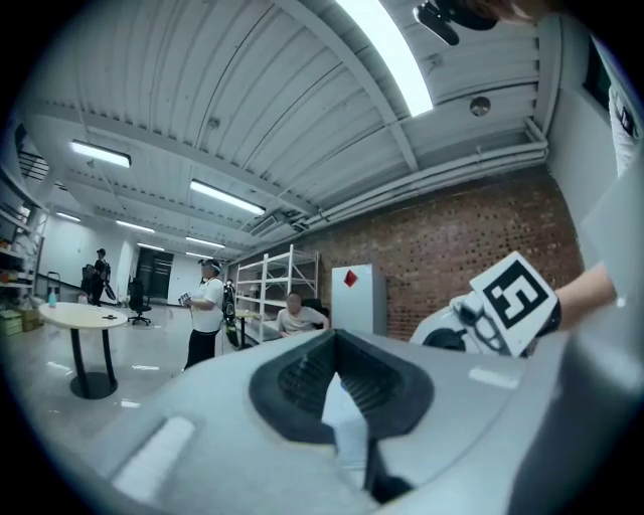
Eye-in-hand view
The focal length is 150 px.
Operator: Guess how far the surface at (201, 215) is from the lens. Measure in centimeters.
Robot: 267.8 cm
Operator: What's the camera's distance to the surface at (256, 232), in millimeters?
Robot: 3269 mm
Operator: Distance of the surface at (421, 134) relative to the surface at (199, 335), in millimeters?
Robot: 3227 mm
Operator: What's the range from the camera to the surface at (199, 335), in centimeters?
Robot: 126.2 cm
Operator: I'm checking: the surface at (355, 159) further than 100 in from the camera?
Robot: No
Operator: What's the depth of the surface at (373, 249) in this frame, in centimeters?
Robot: 205.4 cm
